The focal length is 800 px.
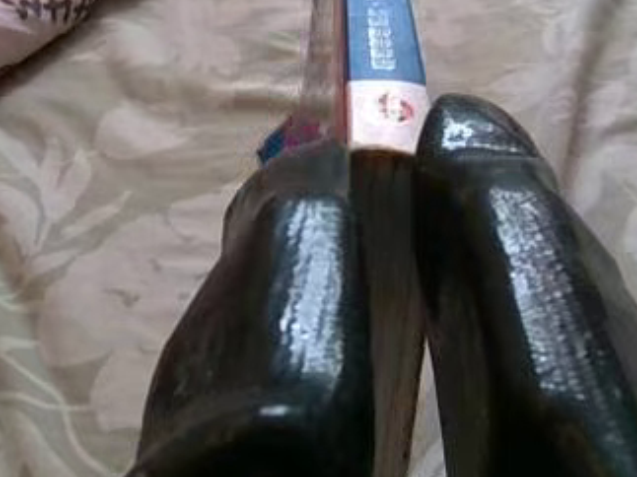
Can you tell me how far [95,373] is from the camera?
0.985ft

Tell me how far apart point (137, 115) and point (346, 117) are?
33.7 cm

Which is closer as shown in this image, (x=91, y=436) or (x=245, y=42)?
(x=91, y=436)

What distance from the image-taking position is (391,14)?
0.114 metres

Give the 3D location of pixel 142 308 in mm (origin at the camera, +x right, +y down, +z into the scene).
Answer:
(-70, 27, 319)

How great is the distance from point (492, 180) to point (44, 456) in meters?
0.247

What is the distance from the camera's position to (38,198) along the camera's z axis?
37.6 centimetres

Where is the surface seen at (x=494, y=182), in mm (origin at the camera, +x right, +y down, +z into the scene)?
(16, -5, 72)

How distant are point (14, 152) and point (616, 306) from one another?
38.7 cm

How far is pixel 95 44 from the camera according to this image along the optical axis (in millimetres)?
465

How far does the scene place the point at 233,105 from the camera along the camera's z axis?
1.327 feet

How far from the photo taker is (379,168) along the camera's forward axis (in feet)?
0.288

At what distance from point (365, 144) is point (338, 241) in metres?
0.024

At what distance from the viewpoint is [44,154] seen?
398mm

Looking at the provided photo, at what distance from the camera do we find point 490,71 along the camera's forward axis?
38.8 cm

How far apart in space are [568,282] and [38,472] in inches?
9.97

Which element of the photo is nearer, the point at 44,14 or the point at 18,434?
the point at 18,434

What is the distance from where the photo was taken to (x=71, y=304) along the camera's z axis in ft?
1.070

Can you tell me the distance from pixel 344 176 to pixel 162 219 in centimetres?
28.3

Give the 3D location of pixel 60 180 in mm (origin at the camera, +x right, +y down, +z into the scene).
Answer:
(-125, -29, 383)
